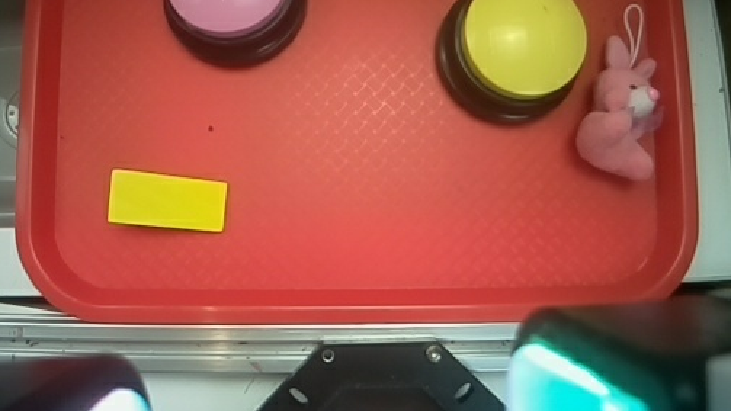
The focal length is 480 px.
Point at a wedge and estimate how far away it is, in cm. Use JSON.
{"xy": [167, 199], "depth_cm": 27.3}
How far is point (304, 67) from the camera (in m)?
0.29
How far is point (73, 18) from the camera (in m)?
0.29
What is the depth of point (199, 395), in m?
0.28
